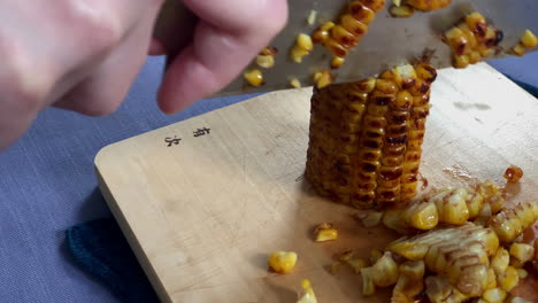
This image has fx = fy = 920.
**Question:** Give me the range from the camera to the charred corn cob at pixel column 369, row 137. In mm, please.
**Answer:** 372

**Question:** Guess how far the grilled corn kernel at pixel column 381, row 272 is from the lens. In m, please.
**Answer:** 0.357

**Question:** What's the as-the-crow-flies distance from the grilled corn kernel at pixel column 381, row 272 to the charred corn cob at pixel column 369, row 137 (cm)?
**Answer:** 5.5

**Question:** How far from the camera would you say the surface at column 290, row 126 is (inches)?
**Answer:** 17.5

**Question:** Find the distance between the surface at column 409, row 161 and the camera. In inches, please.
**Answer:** 15.2

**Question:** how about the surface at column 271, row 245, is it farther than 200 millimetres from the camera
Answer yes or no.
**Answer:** Yes.

